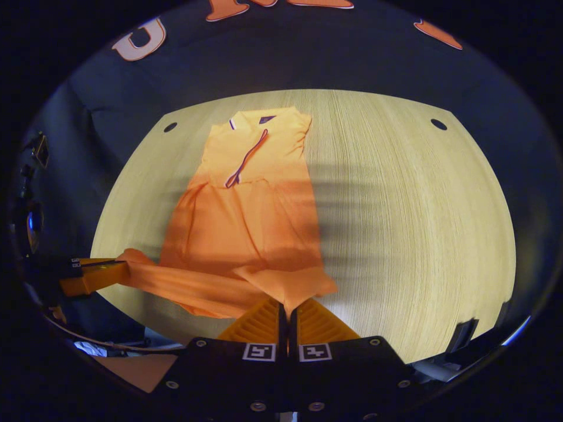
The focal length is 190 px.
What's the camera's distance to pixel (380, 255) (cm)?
22.7 cm
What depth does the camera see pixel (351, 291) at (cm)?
21.3 cm
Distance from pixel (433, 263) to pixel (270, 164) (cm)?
32.9 cm
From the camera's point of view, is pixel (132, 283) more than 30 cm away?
Nope
